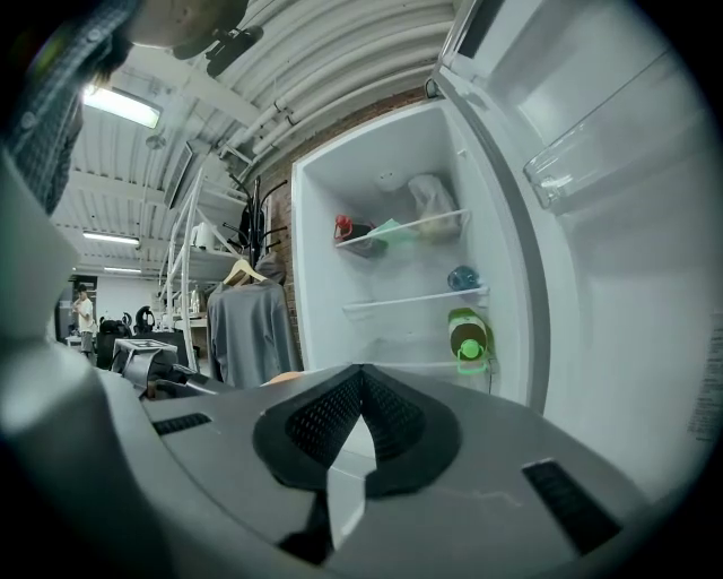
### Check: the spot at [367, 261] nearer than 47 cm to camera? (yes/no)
No

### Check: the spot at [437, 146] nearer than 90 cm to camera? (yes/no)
Yes

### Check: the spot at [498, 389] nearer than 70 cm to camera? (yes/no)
Yes

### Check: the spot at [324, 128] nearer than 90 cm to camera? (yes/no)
No

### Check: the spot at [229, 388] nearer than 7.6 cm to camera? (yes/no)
No

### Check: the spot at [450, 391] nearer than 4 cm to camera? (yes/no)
No

